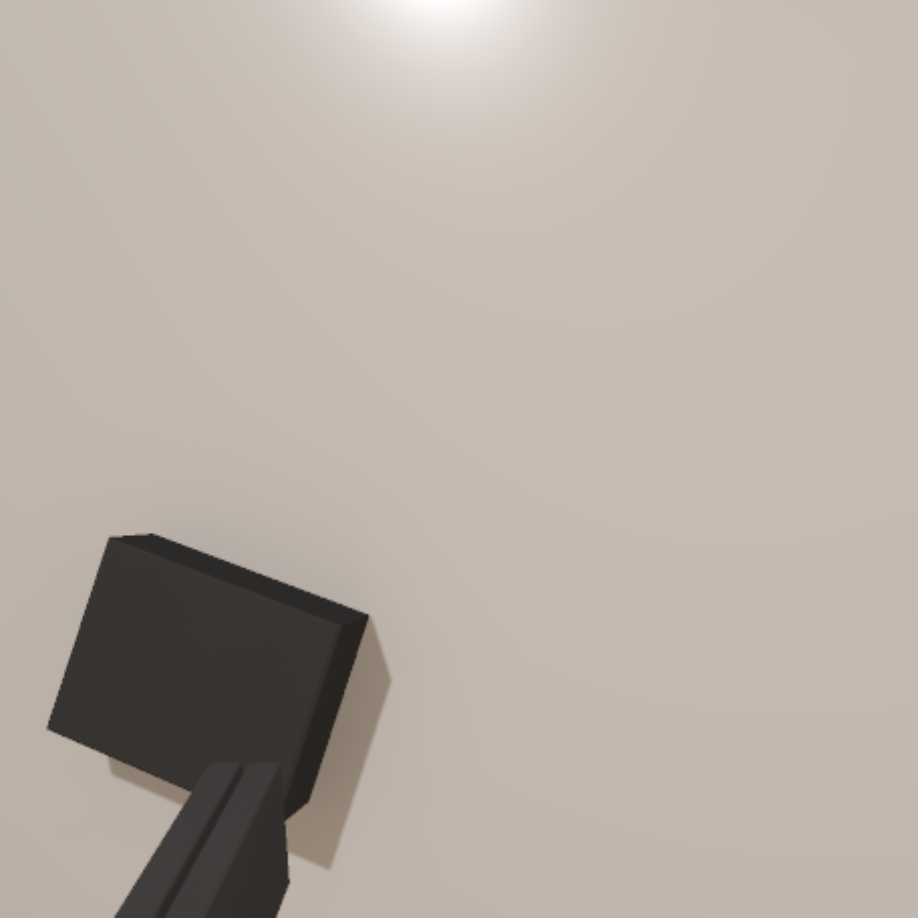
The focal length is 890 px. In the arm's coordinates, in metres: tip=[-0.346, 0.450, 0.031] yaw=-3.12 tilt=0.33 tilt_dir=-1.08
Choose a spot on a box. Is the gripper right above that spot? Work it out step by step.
Box: pixel (206, 667)
Going straight down, the gripper lands at: (433, 681)
Offset right in the picture ~ -0.051 m
Offset up in the picture ~ 0.005 m
Picture right, in the arm's axes = (cos(yaw), sin(yaw)) = (cos(-3.12), sin(-3.12)) = (-1.000, -0.022)
Picture up, in the arm's axes = (-sin(yaw), cos(yaw)) = (0.022, -1.000)
Move = offset right * picture right + offset up * picture up = -0.051 * (-1.000, -0.022) + 0.005 * (0.022, -1.000) = (0.051, -0.004) m
Goal = tip + move = (-0.346, 0.450) + (0.051, -0.004) = (-0.295, 0.446) m
Distance to move = sqrt(0.051**2 + (-0.004)**2) = 0.051 m
Lined up (within 0.02 m)? 0.051 >= 0.02, so no
